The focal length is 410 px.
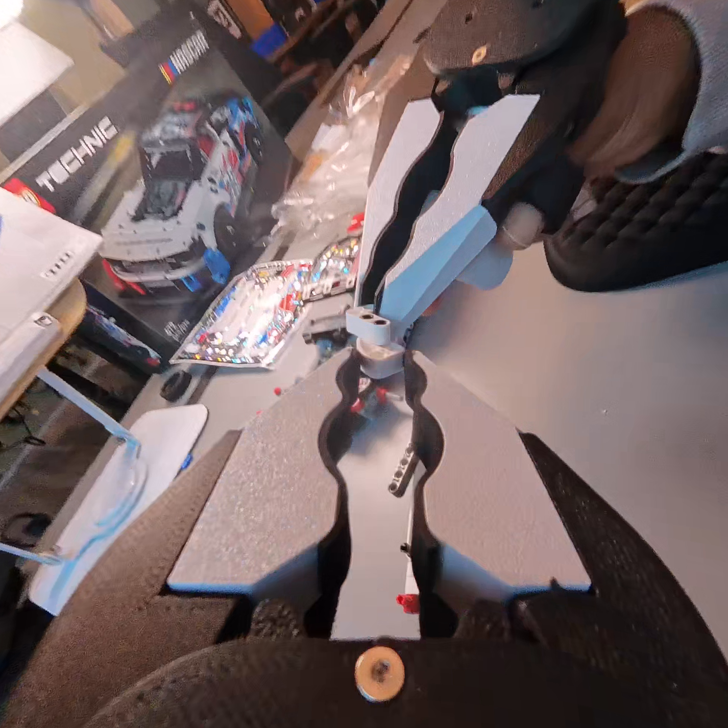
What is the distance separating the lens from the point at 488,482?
3.13 inches

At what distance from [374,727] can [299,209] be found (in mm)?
606

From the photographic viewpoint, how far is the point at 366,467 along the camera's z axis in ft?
0.931

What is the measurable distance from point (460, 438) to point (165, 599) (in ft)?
0.206

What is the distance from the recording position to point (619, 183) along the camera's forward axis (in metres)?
0.289

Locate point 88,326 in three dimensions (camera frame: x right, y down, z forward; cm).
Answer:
(-35.1, -4.3, 55.2)

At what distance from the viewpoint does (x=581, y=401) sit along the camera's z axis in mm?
224

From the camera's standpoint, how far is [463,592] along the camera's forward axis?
66 mm

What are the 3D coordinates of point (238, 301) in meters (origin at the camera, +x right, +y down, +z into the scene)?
(-0.160, -0.076, 0.548)

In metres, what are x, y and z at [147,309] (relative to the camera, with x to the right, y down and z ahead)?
(-0.281, -0.067, 0.561)

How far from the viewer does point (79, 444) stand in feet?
8.823

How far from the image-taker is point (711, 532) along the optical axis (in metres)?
0.157

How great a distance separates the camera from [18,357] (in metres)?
0.356

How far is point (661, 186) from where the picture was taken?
26.4 centimetres

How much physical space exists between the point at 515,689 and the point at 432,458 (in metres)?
0.058

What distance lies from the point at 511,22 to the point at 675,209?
0.531 ft
